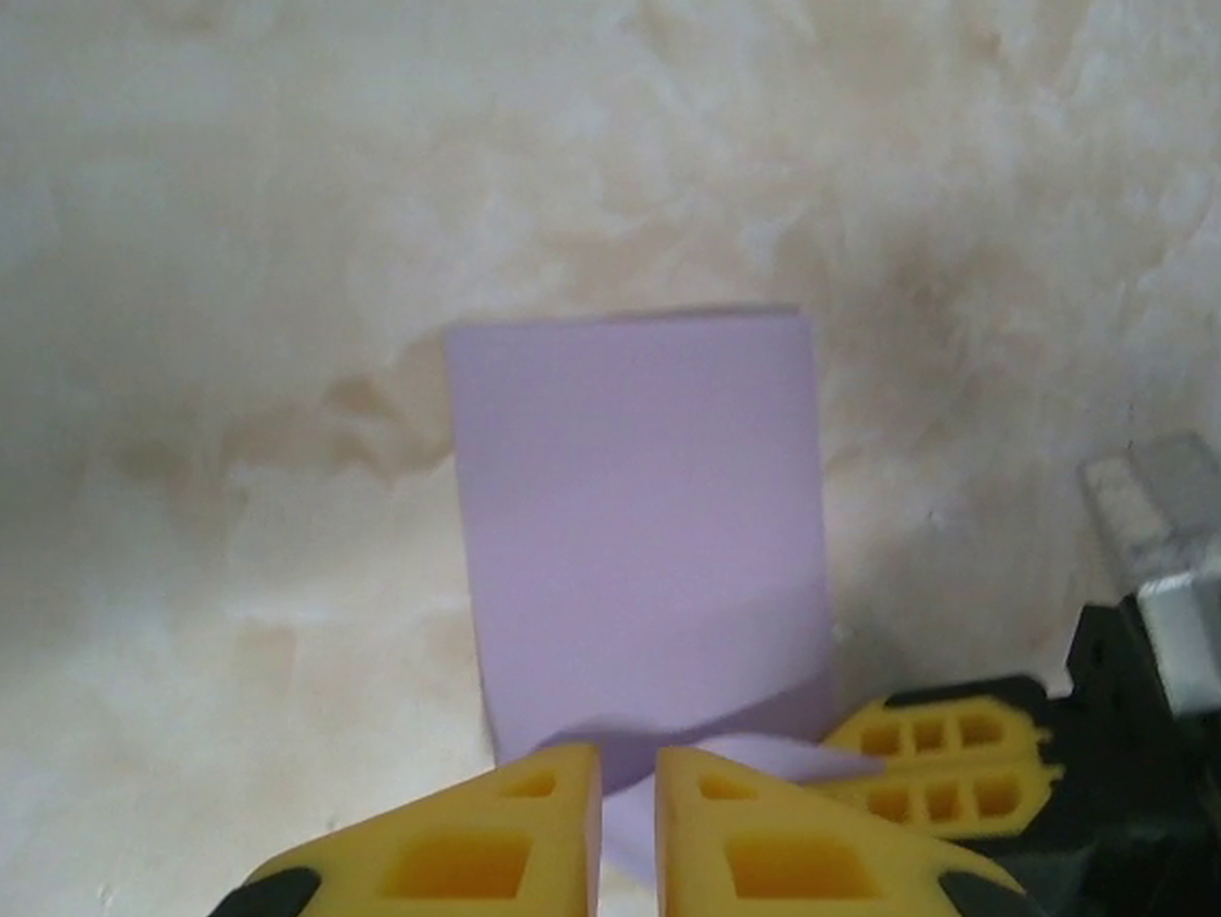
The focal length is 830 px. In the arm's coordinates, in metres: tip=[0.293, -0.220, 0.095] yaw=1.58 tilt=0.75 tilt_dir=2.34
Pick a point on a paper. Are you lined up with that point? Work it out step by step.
Paper: at (640, 525)
Going straight down, the gripper lands at: (393, 671)
Error right in the picture ≈ 0.057 m
Error up in the picture ≈ 0.028 m
Picture right, in the arm's axes = (cos(yaw), sin(yaw)) = (cos(1.58), sin(1.58)) = (-0.009, 1.000)
Picture up, in the arm's axes = (-sin(yaw), cos(yaw)) = (-1.000, -0.009)
Move = error right · picture right + error up · picture up = 0.057 · (-0.009, 1.000) + 0.028 · (-1.000, -0.009) = (-0.029, 0.057) m
New position = tip + move = (0.293, -0.220) + (-0.029, 0.057) = (0.264, -0.163) m
Length of the move = √((-0.029)² + 0.057²) = 0.064 m
Lined up (within 0.02 m)? 0.064 ≥ 0.02, so no
